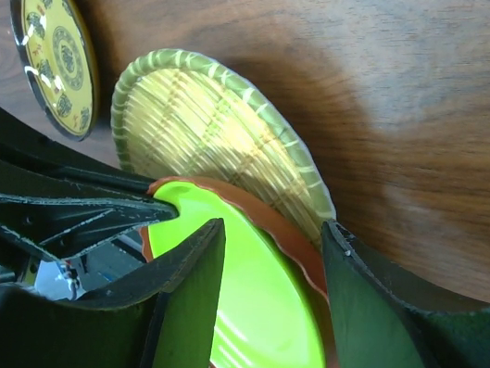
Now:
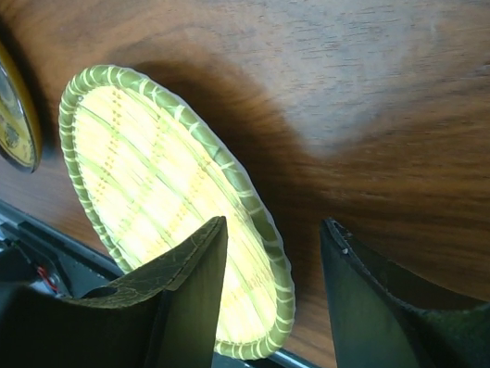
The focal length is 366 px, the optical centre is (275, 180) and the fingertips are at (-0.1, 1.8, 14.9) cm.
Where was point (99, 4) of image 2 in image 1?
out of view
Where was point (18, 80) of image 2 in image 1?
[90, 51]
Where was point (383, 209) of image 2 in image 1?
[433, 182]
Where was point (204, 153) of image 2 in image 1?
[265, 132]
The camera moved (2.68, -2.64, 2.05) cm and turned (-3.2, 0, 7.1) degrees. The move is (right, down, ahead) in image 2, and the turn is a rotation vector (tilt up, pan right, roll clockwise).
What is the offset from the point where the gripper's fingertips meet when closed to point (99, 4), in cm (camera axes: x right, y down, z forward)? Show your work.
Match in image 1: out of view, so can't triangulate
Estimated depth ≈ 17.7 cm
Right of the camera = (x - centre x) × depth / focal length = (99 - 275) × 17.7 / 366 = -8.5 cm
Down from the camera = (y - centre y) × depth / focal length = (4 - 180) × 17.7 / 366 = -8.5 cm
Offset = (right, down, depth) - fingertips = (-8.5, -8.5, 17.7) - (-0.1, 1.8, 14.9) = (-8.4, -10.3, 2.8) cm
Between the fingers? no
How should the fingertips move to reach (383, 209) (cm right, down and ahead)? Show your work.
Match in image 1: (433, 182)
Lens distortion: small
Without the rotation = (433, 182) rotated by (3.2, 0, -7.1) degrees = (431, 142)
Shift in y = 142 - 209 = -67 px
Pixels from centre = 142 - 180 = -38 px
Depth = (focal length × move down - pixels from centre × move ahead) / shift = (366 × (-2.64) - (-38) × 2.05) / (-67) = (-966.24 - (-77.9)) / (-67) = -888.34 / (-67) = 13.3 cm
Right of the camera = (x - centre x) × depth / focal length = (383 - 275) × 13.3 / 366 = 3.9 cm
Down from the camera = (y - centre y) × depth / focal length = (209 - 180) × 13.3 / 366 = 1.1 cm
Offset = (right, down, depth) - fingertips = (3.9, 1.1, 13.3) - (-0.1, 1.8, 14.9) = (4.0, -0.7, -1.6) cm
Between the fingers? maybe
